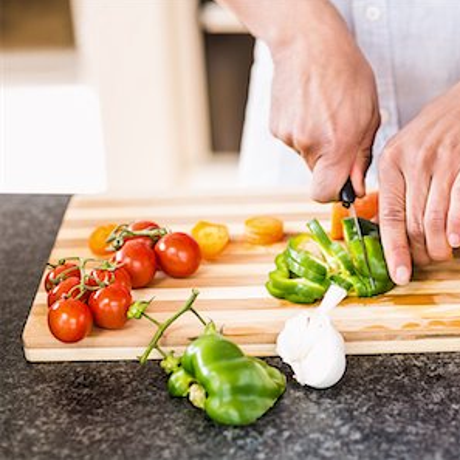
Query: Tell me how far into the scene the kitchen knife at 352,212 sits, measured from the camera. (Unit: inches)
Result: Roughly 50.4 in.
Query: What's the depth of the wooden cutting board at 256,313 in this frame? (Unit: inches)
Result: Close to 47.8 in.
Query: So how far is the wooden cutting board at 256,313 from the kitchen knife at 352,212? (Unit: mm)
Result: I get 119 mm.
